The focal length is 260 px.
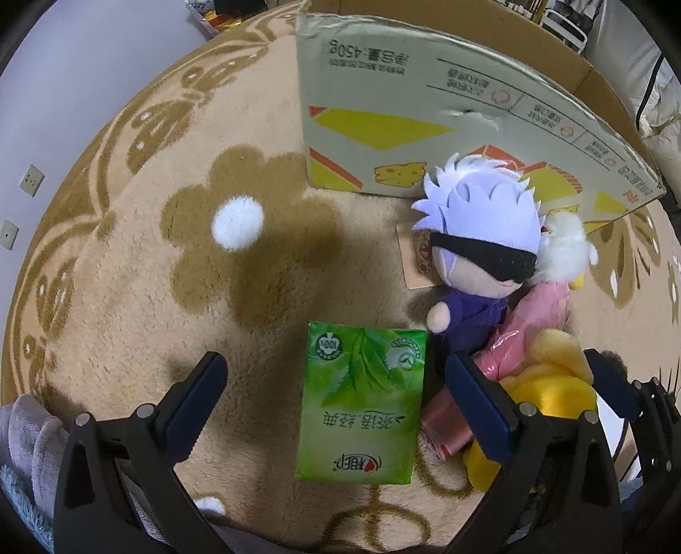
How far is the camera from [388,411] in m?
0.097

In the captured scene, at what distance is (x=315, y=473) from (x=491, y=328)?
0.347 feet

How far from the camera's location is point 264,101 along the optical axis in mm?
176

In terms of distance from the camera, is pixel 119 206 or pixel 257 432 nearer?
pixel 257 432

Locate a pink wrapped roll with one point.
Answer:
(520,337)

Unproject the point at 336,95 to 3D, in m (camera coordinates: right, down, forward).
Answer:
(-0.001, -0.067, 0.081)

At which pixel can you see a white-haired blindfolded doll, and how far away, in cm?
(478, 238), 9.9 cm

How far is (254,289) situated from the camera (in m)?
0.136

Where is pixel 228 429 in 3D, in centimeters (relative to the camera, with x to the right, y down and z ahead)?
(-6.1, 8.2, 11.6)

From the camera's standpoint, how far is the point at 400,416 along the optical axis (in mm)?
96

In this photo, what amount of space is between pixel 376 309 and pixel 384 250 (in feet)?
0.111

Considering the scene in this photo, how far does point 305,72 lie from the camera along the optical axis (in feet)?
0.233

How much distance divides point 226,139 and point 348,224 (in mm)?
116

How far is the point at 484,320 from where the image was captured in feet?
0.369

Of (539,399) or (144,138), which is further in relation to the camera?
(144,138)

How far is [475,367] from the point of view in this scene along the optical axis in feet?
0.296

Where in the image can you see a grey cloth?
(25, 435)

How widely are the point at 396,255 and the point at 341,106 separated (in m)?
0.087

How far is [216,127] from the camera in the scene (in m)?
0.168

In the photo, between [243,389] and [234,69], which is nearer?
[243,389]

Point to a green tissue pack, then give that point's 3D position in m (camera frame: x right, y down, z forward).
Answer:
(358, 401), at (0.008, 0.051, 0.099)
